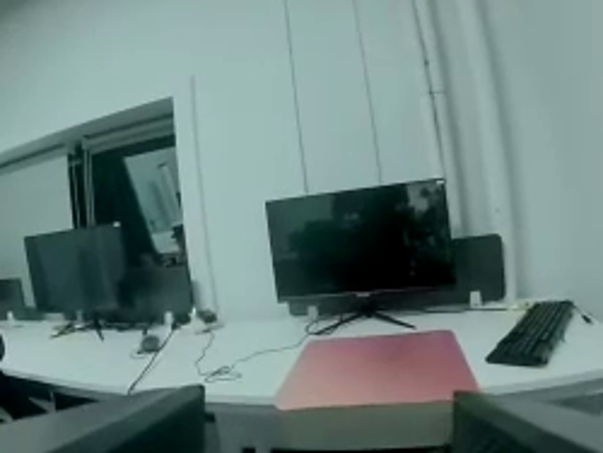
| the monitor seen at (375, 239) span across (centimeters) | 35.4 |
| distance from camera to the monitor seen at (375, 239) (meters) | 1.215 |
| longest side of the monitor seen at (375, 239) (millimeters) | 616 |
